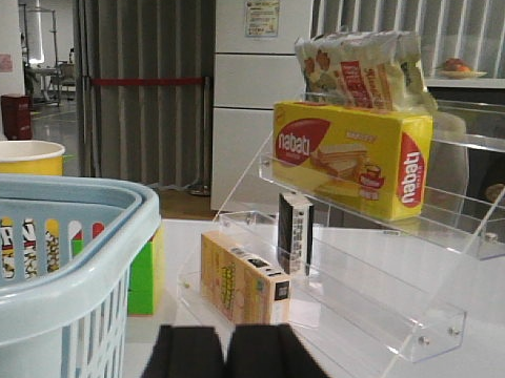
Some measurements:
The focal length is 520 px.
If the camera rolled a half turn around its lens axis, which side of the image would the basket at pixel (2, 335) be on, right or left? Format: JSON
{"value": "right"}
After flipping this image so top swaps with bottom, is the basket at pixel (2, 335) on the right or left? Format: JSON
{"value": "left"}
